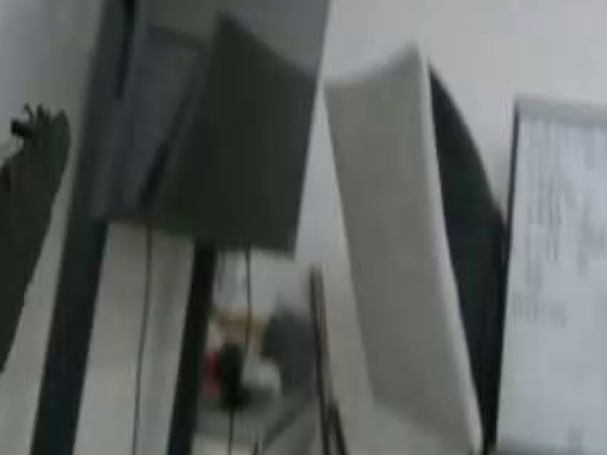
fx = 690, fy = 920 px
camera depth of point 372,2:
2.937 metres
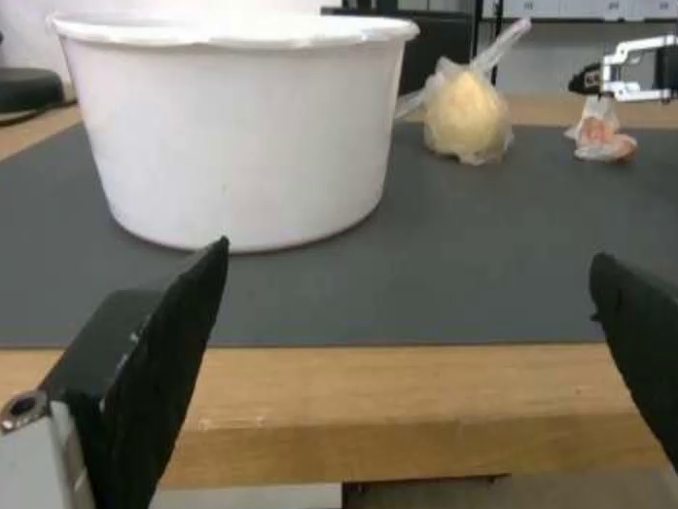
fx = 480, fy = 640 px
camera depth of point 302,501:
1.100 metres
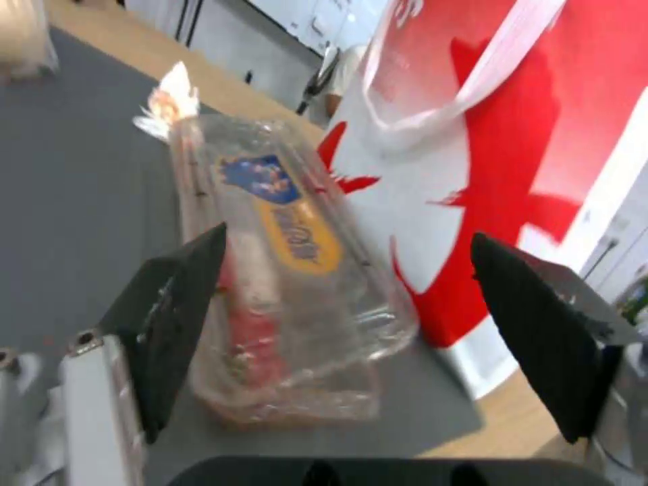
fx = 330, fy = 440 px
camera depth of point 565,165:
0.238 metres
